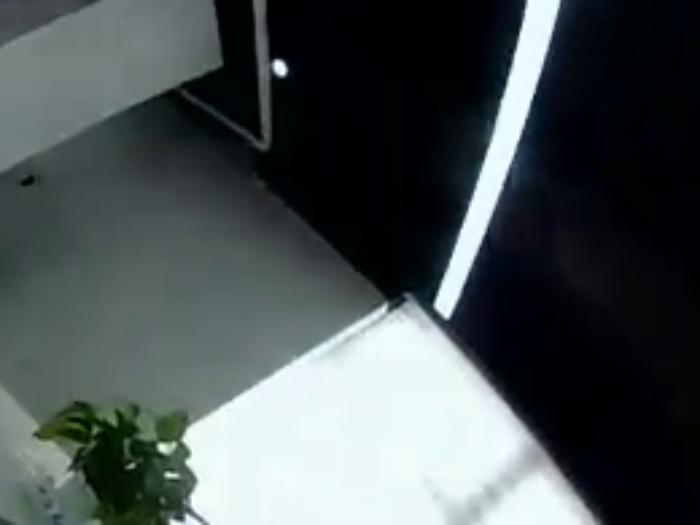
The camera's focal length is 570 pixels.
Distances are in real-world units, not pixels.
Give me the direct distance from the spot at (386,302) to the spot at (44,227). about 205 centimetres
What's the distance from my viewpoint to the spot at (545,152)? about 230 centimetres
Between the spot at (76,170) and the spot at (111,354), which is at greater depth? the spot at (76,170)
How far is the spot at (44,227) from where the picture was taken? about 307 centimetres
